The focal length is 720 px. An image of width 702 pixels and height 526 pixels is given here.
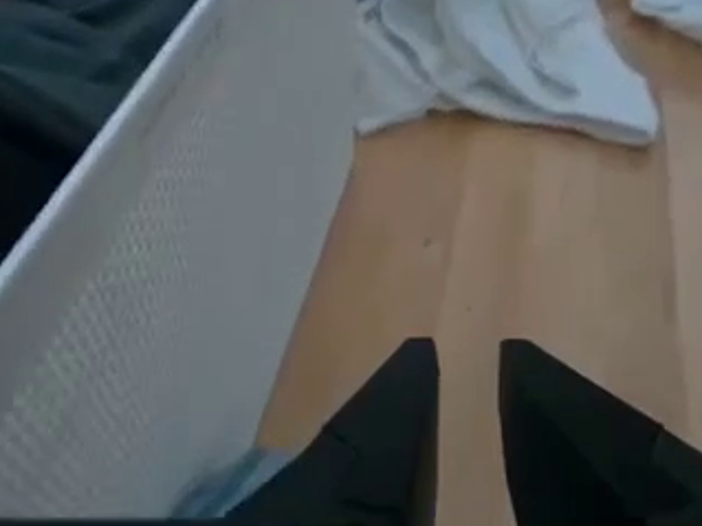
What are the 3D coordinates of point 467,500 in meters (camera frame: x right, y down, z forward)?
(0.053, 0.108, 0.323)

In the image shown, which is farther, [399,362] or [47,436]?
[47,436]

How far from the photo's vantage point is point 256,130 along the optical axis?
10.11 inches

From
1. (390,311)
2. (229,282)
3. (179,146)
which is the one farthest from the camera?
(390,311)

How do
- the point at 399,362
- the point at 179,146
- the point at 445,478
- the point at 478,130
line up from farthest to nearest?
1. the point at 478,130
2. the point at 445,478
3. the point at 179,146
4. the point at 399,362

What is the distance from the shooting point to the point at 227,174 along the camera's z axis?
237 millimetres

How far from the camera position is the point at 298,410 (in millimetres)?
359

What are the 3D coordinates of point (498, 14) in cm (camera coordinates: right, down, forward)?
(10.6, -17.8, 50.0)

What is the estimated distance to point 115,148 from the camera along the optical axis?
15.8 cm

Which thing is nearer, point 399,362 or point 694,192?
point 399,362

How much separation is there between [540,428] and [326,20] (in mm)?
276

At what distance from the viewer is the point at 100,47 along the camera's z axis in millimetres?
323

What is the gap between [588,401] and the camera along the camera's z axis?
0.265 feet

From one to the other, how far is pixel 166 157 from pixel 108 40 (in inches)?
6.78

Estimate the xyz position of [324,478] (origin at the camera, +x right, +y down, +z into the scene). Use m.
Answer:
(-0.002, 0.019, 0.065)

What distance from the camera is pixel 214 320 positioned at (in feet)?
0.838

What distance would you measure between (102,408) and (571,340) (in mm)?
263

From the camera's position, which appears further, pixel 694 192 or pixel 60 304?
pixel 694 192

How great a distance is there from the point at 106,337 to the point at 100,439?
28 millimetres

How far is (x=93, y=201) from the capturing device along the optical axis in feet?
0.509

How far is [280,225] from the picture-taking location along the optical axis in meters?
0.321

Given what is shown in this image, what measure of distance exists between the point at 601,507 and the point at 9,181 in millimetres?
257

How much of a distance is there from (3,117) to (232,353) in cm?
12.2
